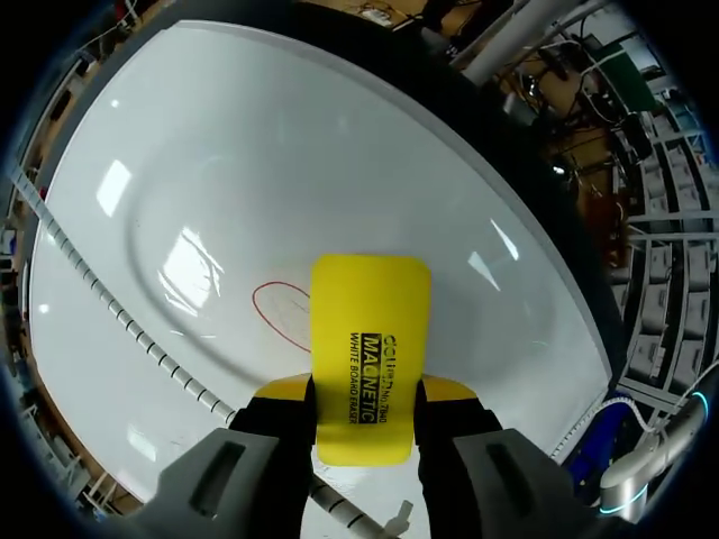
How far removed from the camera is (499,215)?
143 millimetres

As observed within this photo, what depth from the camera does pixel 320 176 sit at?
122 millimetres

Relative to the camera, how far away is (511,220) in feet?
0.475

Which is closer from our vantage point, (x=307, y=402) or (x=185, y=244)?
(x=307, y=402)

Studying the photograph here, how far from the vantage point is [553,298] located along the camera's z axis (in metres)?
0.157

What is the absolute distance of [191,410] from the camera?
0.361 ft

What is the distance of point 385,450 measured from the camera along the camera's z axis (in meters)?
0.087

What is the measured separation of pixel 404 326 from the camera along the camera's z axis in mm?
89

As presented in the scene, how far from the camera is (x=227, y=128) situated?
10.9cm

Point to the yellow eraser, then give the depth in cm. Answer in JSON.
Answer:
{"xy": [371, 325], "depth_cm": 8.8}

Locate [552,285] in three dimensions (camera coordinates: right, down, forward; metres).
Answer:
(0.159, 0.009, 0.156)

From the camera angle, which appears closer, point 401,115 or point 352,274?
point 352,274

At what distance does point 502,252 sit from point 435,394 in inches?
4.43

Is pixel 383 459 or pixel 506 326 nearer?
pixel 383 459

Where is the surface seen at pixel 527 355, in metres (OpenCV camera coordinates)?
(0.134, 0.066, 0.154)

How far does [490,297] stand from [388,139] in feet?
0.397

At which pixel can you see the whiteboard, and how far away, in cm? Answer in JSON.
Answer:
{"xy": [281, 147], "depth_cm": 11.7}

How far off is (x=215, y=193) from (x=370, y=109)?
0.108 meters

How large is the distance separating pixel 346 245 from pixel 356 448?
0.336 ft
